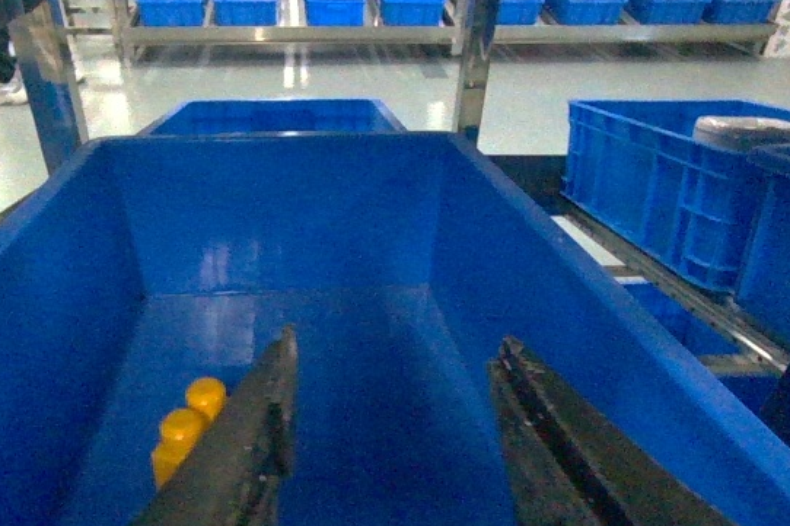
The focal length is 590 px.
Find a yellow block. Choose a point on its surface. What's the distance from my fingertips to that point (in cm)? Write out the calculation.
Where the fingertips would meet: pixel (392, 367), depth ≈ 10.0 cm
Yellow block: pixel (204, 397), depth ≈ 40.3 cm
Ahead = object depth − fingertip depth = 40.3 − 10.0 = 30.3 cm
Right of the fingertips ≈ -10.2 cm
Down from the fingertips ≈ 8.9 cm
Distance = √(ahead² + right² + down²) = √(30.3² + (-10.2)² + 8.9²) = 33.2 cm
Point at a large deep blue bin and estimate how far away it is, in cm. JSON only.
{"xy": [201, 117], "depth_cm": 99.0}
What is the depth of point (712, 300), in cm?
68.8
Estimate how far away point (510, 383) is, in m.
0.094
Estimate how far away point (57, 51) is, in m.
0.859
